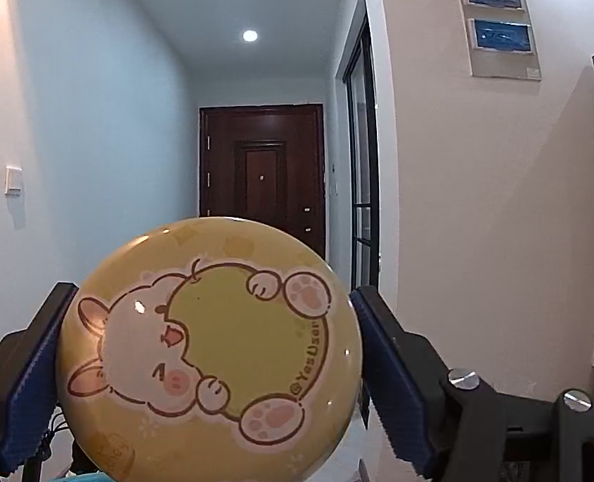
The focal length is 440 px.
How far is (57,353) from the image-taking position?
0.084 m

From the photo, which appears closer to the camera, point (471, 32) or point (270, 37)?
point (471, 32)

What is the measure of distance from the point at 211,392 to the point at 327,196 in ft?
12.706

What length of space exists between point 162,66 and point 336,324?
10.019ft

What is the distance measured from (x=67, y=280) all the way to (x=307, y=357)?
171.0 centimetres

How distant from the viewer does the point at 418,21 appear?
4.489 ft

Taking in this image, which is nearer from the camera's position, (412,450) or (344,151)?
(412,450)

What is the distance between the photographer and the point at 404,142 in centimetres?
139.8

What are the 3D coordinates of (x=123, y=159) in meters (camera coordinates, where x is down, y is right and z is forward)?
(-0.415, -0.895, 2.098)

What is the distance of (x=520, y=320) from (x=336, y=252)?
2.220 m

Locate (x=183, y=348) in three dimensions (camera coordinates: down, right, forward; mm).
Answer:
(22, -22, 84)

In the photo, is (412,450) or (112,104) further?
(112,104)

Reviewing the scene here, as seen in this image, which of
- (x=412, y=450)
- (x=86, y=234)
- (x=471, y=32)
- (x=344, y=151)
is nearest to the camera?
(x=412, y=450)

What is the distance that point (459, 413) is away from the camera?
74 mm

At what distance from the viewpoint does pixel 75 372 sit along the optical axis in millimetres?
80

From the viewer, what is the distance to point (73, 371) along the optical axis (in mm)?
80

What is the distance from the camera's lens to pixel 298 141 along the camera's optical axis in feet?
13.010

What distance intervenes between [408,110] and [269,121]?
2724 mm

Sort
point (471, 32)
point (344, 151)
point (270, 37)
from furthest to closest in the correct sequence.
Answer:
1. point (344, 151)
2. point (270, 37)
3. point (471, 32)

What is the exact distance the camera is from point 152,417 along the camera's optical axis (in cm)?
7.7

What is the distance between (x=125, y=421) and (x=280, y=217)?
3.949 m

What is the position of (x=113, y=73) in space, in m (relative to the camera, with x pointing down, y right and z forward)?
(-0.818, -0.891, 1.891)

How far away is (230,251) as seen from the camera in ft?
0.314
